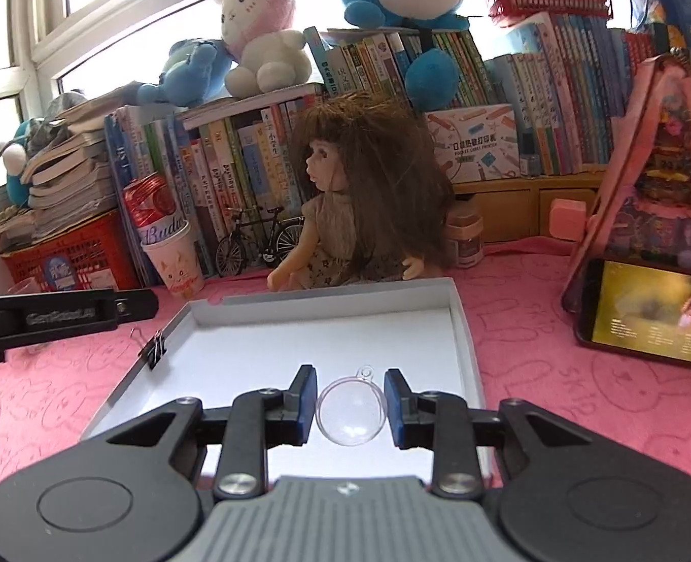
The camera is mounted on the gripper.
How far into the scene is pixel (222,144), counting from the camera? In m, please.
I'd say 0.512 metres.

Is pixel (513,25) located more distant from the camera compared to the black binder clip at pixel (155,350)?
Yes.

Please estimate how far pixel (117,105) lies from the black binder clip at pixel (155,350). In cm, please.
My estimate is 42.9 centimetres.

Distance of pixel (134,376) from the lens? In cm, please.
Roughly 31.7 centimetres from the viewpoint.

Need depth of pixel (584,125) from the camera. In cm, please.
42.6 centimetres, roughly.

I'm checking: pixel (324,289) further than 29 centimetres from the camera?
Yes.

